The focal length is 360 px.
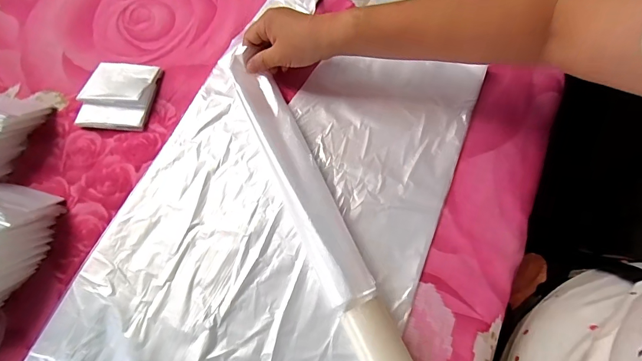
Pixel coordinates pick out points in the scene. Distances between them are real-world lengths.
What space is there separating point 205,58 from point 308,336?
347 mm

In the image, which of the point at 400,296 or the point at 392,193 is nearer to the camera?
the point at 400,296

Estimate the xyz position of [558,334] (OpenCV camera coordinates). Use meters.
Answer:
(0.211, 0.137, 0.317)

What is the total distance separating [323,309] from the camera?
1.085 feet

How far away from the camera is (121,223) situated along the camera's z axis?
36.7 centimetres

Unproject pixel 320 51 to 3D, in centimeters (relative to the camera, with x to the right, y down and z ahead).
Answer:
(-0.1, -13.5, 37.1)

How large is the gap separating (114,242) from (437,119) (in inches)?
14.35

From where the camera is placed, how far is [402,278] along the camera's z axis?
0.337m

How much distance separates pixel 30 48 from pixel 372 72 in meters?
0.441

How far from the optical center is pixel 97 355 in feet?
1.045

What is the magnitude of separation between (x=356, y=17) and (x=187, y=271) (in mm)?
295

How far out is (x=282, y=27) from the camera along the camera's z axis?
37.3 centimetres

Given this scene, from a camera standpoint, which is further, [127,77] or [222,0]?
[222,0]

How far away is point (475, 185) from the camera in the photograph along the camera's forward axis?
369 mm

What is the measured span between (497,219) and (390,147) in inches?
5.10

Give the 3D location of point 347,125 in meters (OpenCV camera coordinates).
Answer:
(0.030, -0.062, 0.402)

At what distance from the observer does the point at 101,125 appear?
0.406 meters

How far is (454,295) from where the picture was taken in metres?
0.331

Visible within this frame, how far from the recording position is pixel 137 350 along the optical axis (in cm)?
32.0

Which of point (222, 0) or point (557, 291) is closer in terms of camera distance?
point (557, 291)

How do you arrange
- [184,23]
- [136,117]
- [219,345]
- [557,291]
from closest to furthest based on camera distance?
[219,345] < [557,291] < [136,117] < [184,23]

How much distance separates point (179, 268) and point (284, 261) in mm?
105

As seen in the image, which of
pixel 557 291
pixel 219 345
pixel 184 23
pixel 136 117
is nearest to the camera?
pixel 219 345
